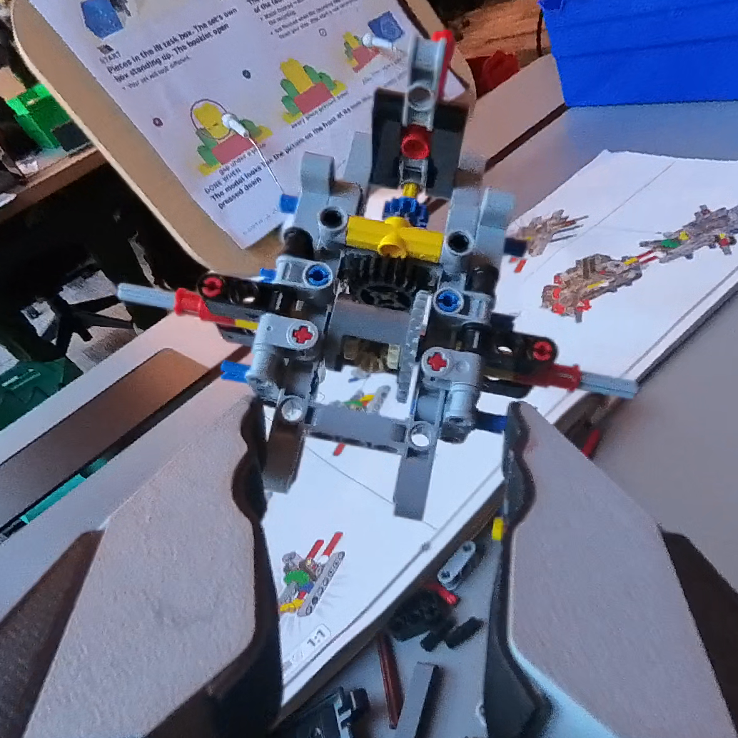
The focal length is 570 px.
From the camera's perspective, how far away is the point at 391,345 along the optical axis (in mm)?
146

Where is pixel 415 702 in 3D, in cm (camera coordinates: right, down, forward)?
(1.8, 12.5, 19.7)

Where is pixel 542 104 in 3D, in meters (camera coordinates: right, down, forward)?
(0.205, -0.297, 0.717)

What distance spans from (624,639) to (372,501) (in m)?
0.225

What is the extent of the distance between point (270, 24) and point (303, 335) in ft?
1.490

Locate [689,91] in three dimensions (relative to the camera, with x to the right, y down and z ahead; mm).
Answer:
(294, -246, 560)

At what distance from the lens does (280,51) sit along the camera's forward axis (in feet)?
1.654

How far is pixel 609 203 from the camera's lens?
1.506 feet

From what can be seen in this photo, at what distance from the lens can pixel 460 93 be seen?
0.570 meters

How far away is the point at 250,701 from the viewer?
0.066m

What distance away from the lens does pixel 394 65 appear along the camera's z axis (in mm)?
552

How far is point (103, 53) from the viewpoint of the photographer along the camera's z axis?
44.0cm

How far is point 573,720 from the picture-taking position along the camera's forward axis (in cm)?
5.9

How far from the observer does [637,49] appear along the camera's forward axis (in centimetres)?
57.7
